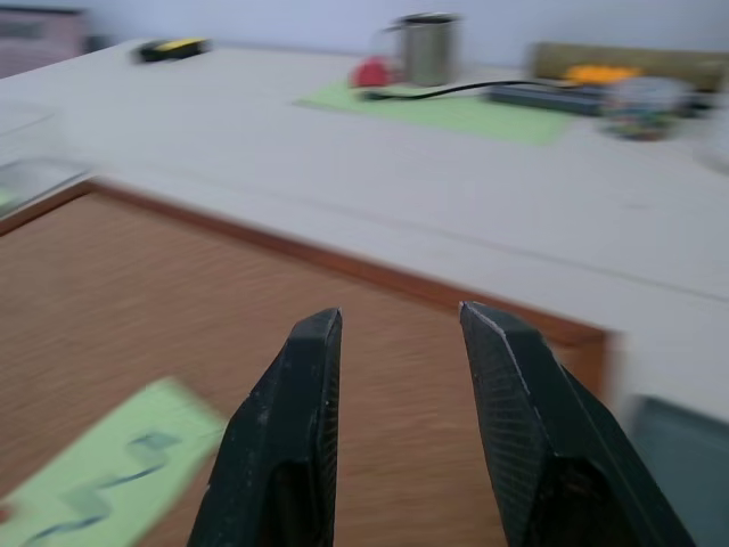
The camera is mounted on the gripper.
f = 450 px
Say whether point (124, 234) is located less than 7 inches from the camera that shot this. Nope
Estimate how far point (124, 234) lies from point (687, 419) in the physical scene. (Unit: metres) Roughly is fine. I'd say 0.33 metres.
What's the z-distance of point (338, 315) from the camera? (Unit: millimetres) The camera is 93 millimetres from point (338, 315).
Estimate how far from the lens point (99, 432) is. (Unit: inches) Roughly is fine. Somewhere near 7 inches.
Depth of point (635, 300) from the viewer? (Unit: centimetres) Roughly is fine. I'd say 25 centimetres.
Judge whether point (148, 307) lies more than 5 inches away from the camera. Yep
